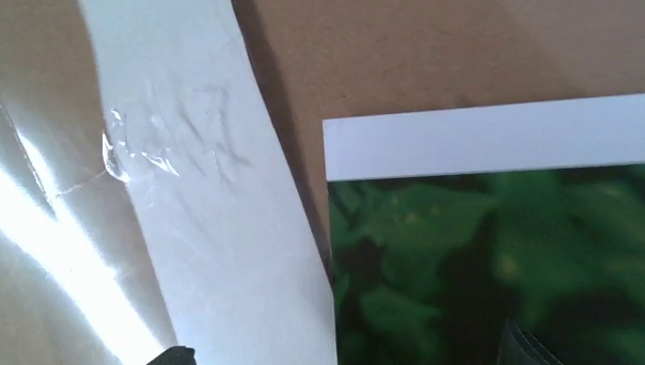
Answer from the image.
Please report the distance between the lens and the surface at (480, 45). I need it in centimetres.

12.0 cm

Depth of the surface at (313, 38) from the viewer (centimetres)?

13.2 cm

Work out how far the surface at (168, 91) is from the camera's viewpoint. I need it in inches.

5.6 in

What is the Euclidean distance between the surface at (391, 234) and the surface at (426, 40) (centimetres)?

5.3 cm

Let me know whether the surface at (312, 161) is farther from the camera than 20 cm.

no

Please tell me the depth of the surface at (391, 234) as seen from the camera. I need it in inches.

4.8 in

